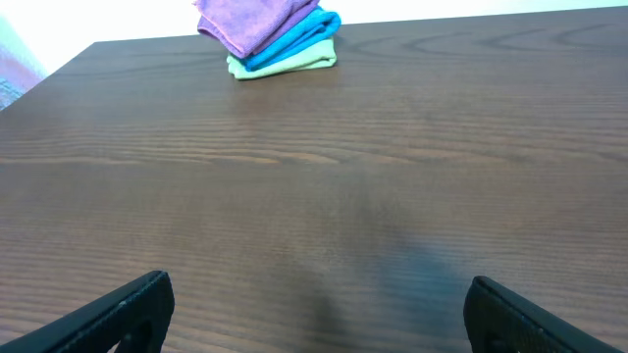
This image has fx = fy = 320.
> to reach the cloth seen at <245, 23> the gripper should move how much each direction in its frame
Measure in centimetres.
9.4 cm to the left, 7.0 cm up and 38.7 cm forward.
